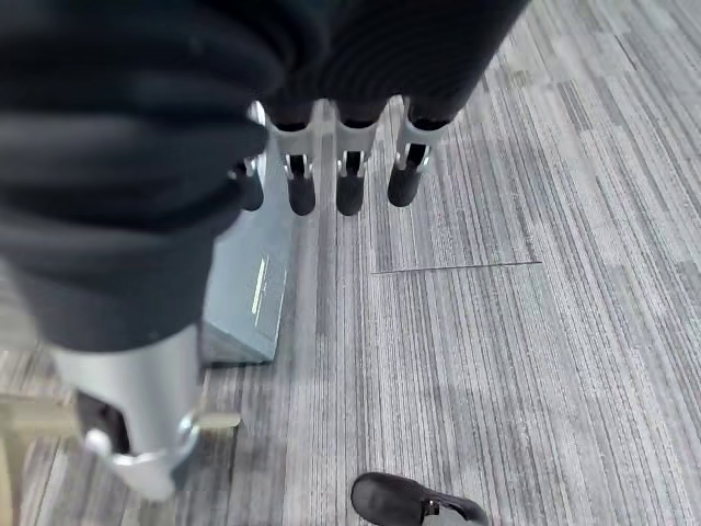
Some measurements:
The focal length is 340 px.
[request] Less than 320 millimeters between the lens and point column 436, row 223? (yes/no)
[reply] no
[request] How much distance separates the camera from point column 517, row 447?
[reply] 531 millimeters
[request] How far into the scene is point column 693, row 480, counting from the camera?
[reply] 479 millimeters
[request] How far does point column 493, row 398 sit from point column 584, row 286?
[reply] 265 millimeters
[request] Measure point column 693, row 480 to point column 696, row 340, straight line.
[reply] 216 millimeters
[request] Where along the depth axis is point column 493, row 398, counting from the camera?
[reply] 563 millimeters
